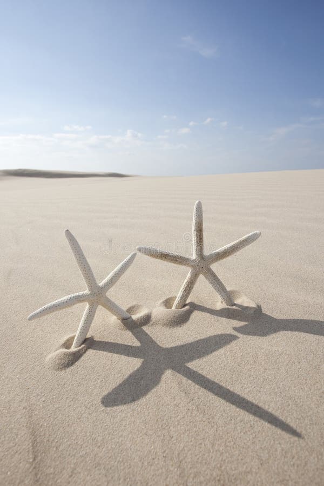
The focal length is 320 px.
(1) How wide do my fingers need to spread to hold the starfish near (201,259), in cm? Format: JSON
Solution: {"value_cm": 8.8}
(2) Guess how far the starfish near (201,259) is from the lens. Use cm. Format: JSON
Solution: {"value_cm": 24.8}
